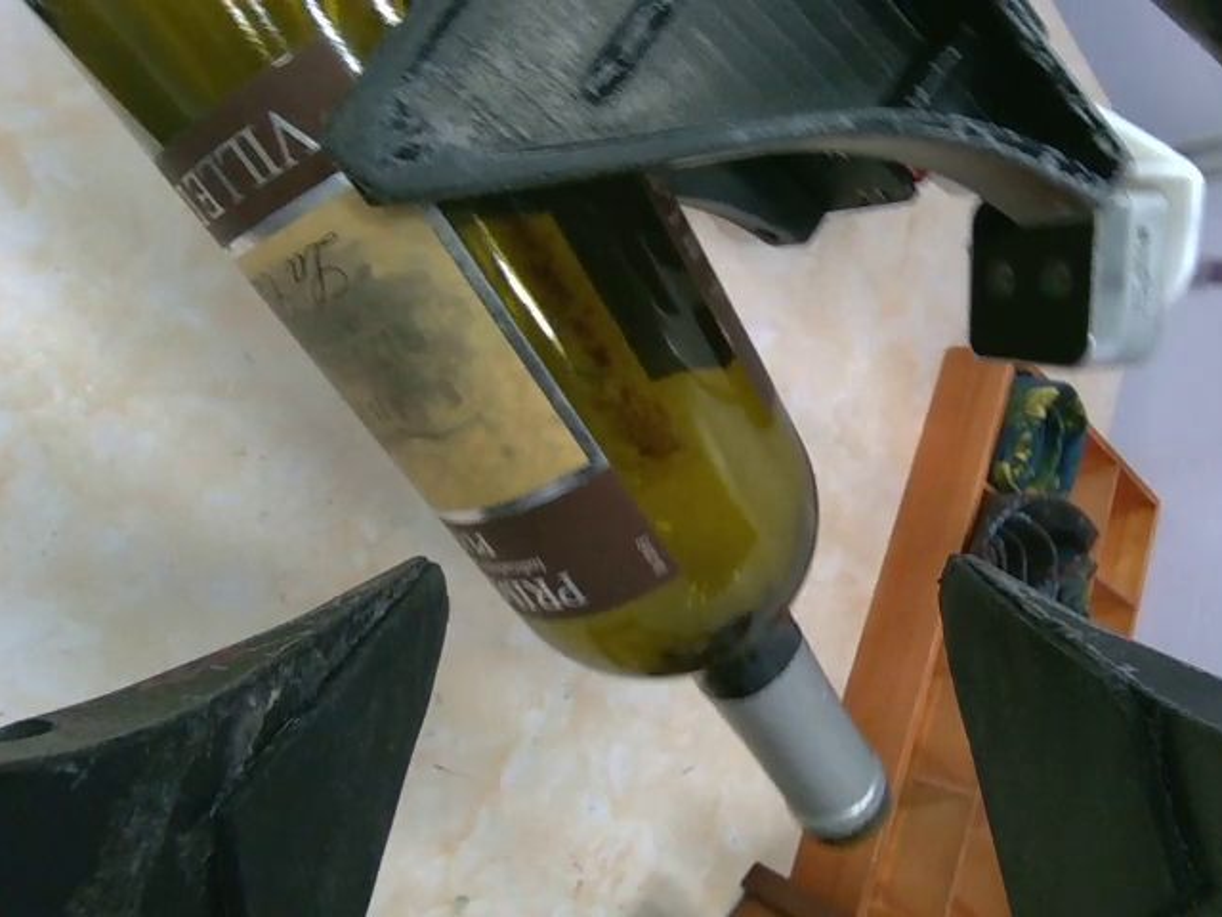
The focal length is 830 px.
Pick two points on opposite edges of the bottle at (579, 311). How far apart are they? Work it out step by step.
Physical size: about 6.6 cm
Edge pixels: (395, 460), (687, 226)
Apparent size = sqrt((687 - 395)^2 + (460 - 226)^2) = 374 px
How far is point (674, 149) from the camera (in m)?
0.120
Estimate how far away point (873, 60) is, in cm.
12.8
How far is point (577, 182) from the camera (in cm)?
13.0
